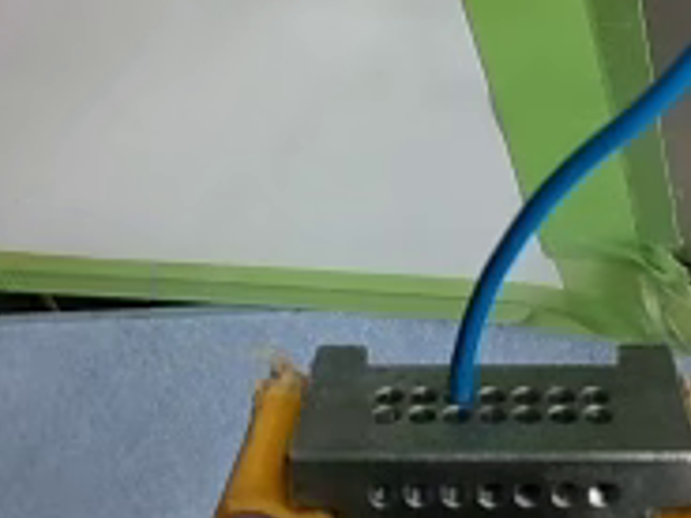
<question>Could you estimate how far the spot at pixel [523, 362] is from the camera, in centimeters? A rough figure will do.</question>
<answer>The camera is 41 centimeters from the spot at pixel [523, 362].</answer>
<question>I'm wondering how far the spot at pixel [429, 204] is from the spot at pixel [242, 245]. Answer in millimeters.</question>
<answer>roughly 84 millimeters</answer>
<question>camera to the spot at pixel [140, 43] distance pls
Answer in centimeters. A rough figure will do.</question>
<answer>Close to 34 centimeters.</answer>
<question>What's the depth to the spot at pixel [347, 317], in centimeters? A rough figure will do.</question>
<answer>Maybe 42 centimeters.</answer>
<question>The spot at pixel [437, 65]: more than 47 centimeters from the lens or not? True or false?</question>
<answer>False</answer>
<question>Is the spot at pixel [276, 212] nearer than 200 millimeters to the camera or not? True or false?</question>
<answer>False</answer>
